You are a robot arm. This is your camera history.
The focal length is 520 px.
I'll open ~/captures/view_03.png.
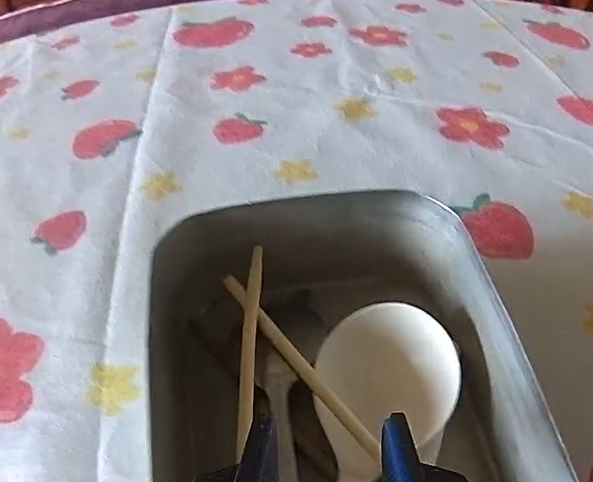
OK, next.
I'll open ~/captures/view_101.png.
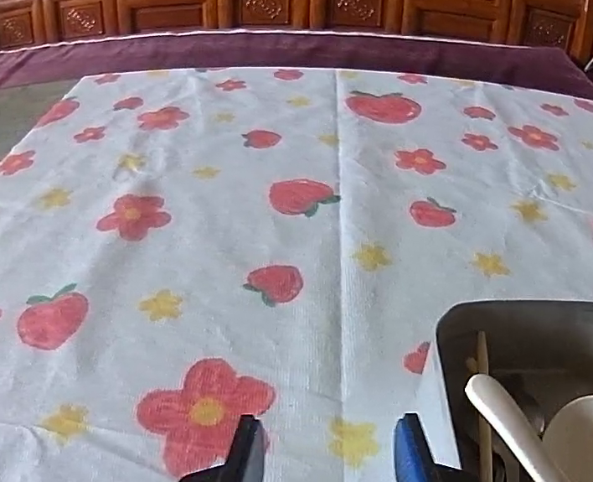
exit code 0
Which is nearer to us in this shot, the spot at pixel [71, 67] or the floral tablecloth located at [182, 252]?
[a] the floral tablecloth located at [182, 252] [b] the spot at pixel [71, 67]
[a] the floral tablecloth located at [182, 252]
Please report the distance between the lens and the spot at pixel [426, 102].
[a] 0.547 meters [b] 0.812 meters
[a] 0.547 meters
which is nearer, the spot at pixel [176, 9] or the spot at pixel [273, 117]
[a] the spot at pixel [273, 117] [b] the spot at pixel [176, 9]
[a] the spot at pixel [273, 117]
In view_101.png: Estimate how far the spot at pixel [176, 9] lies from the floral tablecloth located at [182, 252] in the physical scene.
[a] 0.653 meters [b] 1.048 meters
[b] 1.048 meters
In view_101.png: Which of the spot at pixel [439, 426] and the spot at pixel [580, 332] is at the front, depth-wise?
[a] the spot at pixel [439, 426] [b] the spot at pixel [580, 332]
[a] the spot at pixel [439, 426]
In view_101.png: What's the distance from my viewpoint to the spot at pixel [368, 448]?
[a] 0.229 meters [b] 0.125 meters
[a] 0.229 meters
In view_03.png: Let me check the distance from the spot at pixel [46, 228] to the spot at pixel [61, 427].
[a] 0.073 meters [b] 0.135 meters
[b] 0.135 meters
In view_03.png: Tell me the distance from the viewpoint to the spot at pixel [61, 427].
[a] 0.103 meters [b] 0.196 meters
[b] 0.196 meters
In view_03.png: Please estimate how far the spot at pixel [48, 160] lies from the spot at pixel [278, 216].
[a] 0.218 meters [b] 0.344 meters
[a] 0.218 meters
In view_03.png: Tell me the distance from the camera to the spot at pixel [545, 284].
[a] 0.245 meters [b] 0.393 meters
[a] 0.245 meters
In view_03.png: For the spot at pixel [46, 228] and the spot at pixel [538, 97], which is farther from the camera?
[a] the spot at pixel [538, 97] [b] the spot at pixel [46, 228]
[a] the spot at pixel [538, 97]
